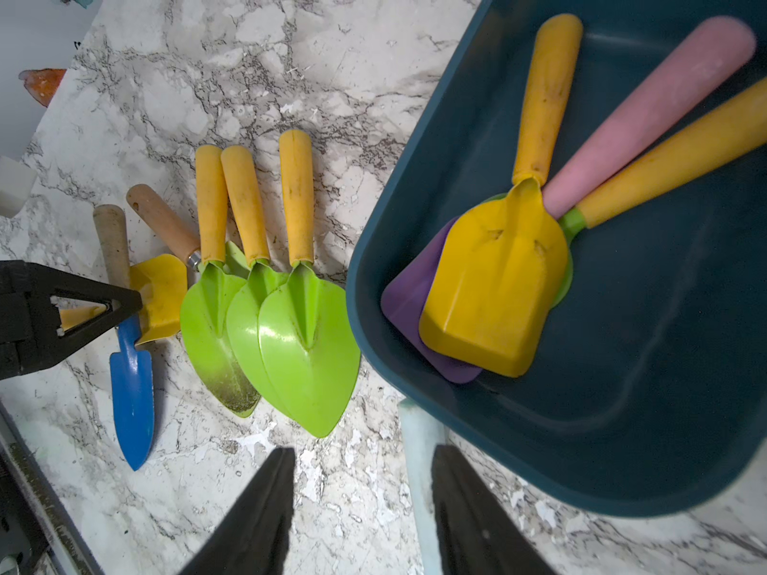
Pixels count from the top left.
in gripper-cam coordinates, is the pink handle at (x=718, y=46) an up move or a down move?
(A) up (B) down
A

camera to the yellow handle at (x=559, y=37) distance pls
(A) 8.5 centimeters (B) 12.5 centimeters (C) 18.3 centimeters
C

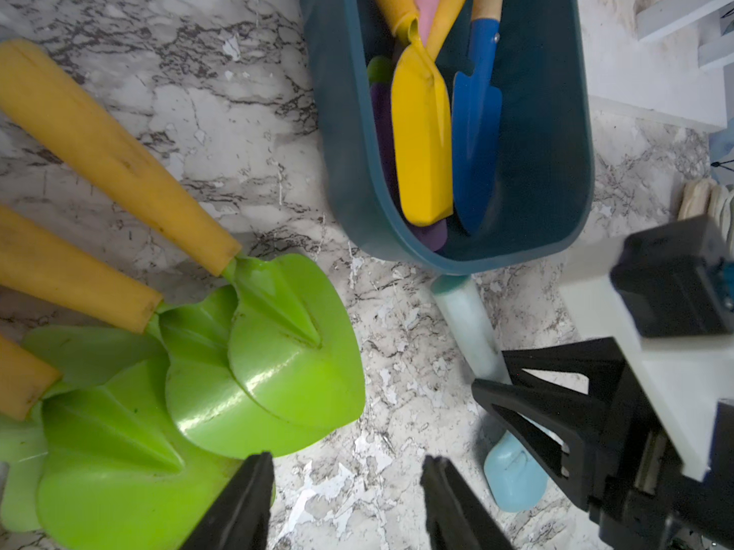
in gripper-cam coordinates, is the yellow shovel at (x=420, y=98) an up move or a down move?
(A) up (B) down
A

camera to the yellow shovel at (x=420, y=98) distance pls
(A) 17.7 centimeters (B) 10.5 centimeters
A

